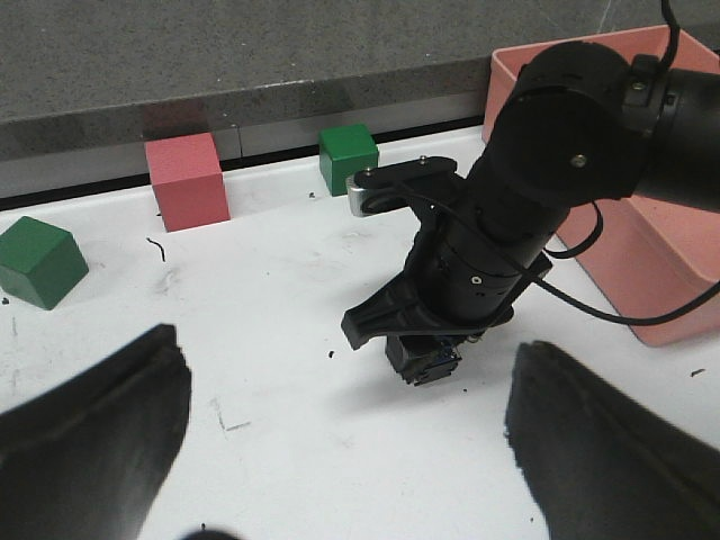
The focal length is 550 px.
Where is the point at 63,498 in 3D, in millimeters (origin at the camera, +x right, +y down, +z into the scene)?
(-39, 33, 72)

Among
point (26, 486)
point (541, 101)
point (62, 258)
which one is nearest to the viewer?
point (26, 486)

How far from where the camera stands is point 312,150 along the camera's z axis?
1.957 feet

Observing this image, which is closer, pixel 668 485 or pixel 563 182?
pixel 668 485

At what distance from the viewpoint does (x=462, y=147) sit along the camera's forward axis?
615 millimetres

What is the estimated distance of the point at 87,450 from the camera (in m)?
0.077

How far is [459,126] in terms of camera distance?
647 millimetres

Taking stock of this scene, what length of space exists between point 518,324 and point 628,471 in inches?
15.67

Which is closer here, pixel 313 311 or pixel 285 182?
pixel 313 311

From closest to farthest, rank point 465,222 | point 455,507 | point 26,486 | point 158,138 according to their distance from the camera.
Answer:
point 26,486, point 465,222, point 455,507, point 158,138

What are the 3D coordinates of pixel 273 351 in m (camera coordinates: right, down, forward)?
(-0.068, 0.083, 0.432)

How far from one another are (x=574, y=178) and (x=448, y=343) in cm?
18.9

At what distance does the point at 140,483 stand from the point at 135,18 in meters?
0.598

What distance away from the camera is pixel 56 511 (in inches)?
2.81

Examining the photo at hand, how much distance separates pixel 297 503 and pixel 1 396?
22.8 cm

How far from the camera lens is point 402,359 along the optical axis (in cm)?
38.6

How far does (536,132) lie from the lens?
230mm

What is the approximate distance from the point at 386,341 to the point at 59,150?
1.112 ft

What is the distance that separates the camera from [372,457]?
0.380 metres

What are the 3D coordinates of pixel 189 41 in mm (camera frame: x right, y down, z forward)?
(-172, -205, 559)

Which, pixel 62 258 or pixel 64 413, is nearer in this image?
pixel 64 413

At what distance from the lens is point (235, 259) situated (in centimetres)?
49.4

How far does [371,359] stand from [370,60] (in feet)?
0.984
